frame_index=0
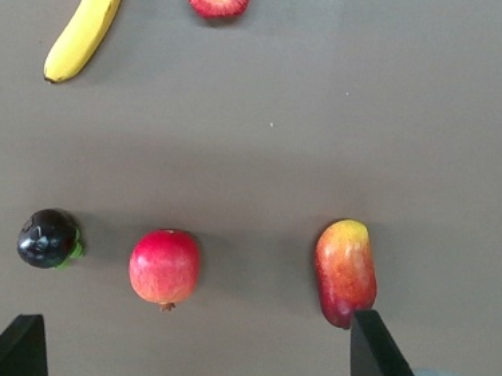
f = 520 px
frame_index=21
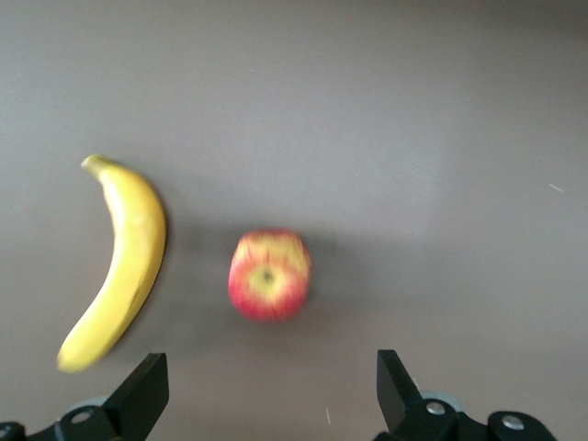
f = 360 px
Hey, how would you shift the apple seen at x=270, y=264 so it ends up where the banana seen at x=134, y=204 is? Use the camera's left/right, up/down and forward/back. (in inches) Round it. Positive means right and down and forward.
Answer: (-5, -2, 1)
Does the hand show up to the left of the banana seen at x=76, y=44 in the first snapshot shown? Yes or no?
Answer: no
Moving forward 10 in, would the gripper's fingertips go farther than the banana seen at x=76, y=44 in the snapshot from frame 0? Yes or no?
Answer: no
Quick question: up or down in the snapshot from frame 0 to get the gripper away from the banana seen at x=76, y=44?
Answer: down
